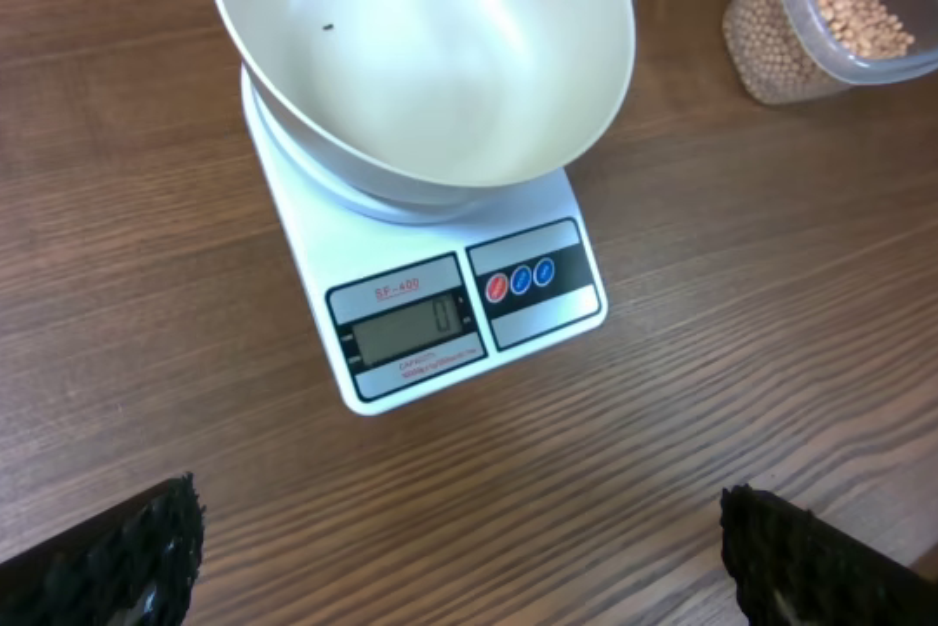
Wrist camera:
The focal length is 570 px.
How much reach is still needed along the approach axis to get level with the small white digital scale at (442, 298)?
Roughly 181 mm ahead of the tips.

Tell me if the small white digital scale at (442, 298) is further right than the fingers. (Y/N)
N

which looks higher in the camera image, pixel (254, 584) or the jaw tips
In the camera image, the jaw tips appear higher than pixel (254, 584).

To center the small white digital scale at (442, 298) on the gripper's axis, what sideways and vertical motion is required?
Go 16 mm left and 42 mm down.

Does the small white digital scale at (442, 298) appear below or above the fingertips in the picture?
In the picture, the small white digital scale at (442, 298) is above the fingertips.

